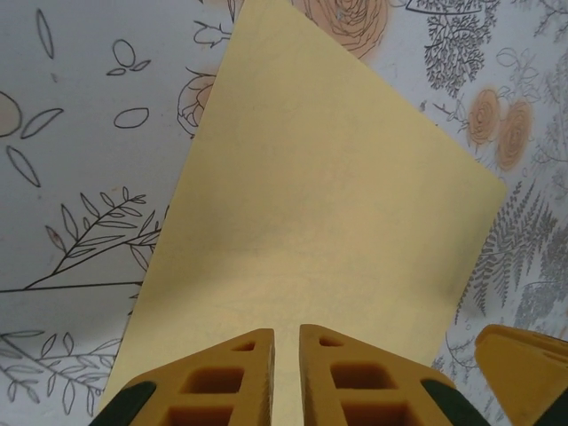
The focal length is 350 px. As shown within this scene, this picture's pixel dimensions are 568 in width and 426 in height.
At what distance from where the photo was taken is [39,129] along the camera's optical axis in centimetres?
7.3

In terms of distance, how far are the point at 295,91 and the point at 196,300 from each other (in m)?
0.071

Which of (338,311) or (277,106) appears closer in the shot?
(277,106)

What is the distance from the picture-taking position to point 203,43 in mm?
87

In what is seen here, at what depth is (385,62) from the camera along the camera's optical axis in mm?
125

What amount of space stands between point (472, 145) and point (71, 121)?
174 mm

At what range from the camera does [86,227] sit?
8.4 centimetres

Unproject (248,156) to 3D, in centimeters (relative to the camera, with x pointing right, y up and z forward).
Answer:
(-0.9, 1.7, 10.3)

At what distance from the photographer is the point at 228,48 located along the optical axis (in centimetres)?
9.1

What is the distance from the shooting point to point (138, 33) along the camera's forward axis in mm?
78

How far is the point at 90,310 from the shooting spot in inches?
3.53

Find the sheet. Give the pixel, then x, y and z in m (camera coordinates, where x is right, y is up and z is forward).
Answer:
(329,204), at (0.018, 0.003, 0.128)

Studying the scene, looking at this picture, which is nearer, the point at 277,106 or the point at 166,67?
the point at 166,67

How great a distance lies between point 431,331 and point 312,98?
165mm

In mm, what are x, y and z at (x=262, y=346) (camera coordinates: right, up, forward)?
(-4, -30, 78)

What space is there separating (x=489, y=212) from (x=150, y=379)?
0.210 metres

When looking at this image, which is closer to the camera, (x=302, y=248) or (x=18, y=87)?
(x=18, y=87)

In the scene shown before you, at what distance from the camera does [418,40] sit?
0.431 ft
